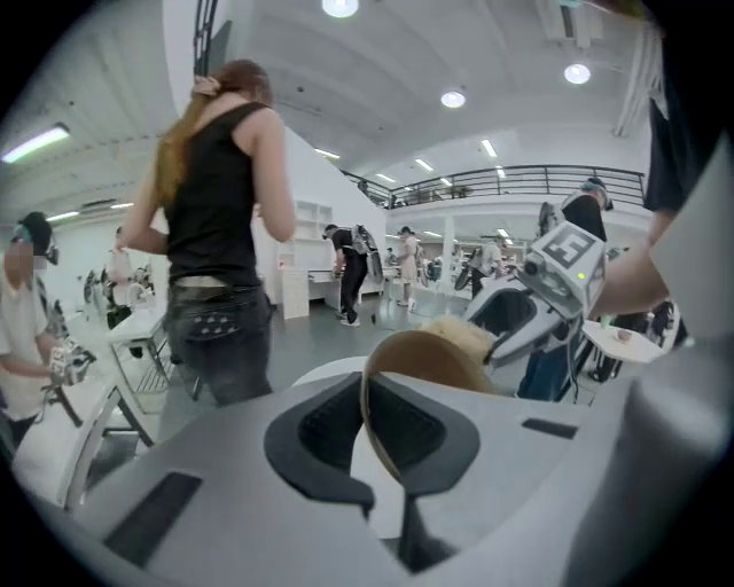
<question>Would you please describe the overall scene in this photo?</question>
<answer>This is a wide fisheye view of a large, bright indoor space with white walls, ceiling lights and a railed upper level. Several people are standing or working around white tables, some of them wearing headgear and backpacks. In the foreground, gripper jaws are at a curved brown object, and another hand-held device with a black-and-white square marker is nearby.</answer>
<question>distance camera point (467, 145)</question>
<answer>4.4 m.</answer>
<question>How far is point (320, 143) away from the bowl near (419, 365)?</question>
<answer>8.7 m.</answer>
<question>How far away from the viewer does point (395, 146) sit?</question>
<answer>5.6 m.</answer>
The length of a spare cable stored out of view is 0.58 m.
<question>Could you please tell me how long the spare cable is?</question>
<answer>It is 0.58 m long.</answer>
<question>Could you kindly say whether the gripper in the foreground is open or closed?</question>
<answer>The gripper's jaws look nearly closed, with the rim of a curved brown object between them.</answer>
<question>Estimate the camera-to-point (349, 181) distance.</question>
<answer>3.4 m.</answer>
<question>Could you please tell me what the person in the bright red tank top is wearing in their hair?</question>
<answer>The tank top is actually black rather than red, and the person's long hair is tied back with a light-coloured hair tie.</answer>
